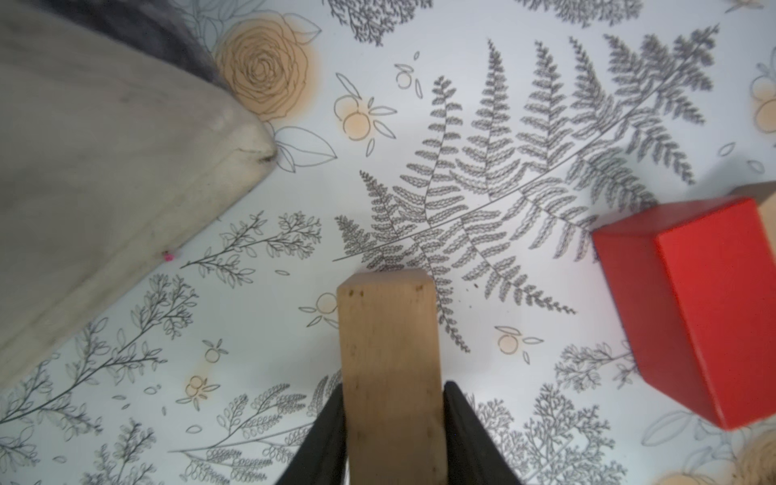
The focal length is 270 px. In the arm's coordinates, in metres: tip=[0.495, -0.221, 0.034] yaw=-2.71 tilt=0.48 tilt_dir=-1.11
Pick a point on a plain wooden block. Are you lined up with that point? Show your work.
Plain wooden block: at (391, 356)
Spot straight below the gripper: (392, 394)
Error right in the picture ≈ 0.000 m
Error up in the picture ≈ 0.017 m
Picture right, in the arm's axes = (cos(yaw), sin(yaw)) = (cos(-2.71), sin(-2.71)) = (-0.908, -0.418)
Picture up, in the arm's axes = (-sin(yaw), cos(yaw)) = (0.418, -0.908)
Move = error right × picture right + error up × picture up = 0.000 × (-0.908, -0.418) + 0.017 × (0.418, -0.908) = (0.007, -0.015) m
New position = tip + move = (0.495, -0.221) + (0.007, -0.015) = (0.502, -0.236) m
Length of the move = √(0.007² + (-0.015)²) = 0.017 m
Lined up (within 0.02 m)? 0.017 < 0.02, so yes
